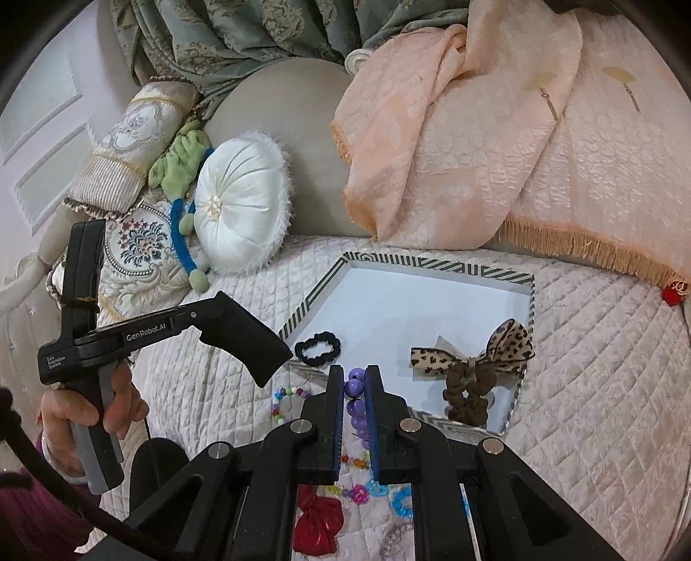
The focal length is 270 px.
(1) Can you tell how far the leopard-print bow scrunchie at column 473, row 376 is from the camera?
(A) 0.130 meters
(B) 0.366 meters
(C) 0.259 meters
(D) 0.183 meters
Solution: (C) 0.259 meters
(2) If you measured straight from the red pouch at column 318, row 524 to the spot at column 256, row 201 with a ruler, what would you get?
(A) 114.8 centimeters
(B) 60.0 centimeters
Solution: (B) 60.0 centimeters
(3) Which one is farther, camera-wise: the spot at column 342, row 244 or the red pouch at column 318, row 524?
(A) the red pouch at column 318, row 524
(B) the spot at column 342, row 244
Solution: (B) the spot at column 342, row 244
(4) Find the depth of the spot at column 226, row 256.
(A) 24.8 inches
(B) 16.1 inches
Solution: (A) 24.8 inches
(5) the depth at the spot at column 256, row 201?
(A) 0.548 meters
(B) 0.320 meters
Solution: (A) 0.548 meters
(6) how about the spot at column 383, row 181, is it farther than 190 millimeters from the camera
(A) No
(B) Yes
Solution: (B) Yes
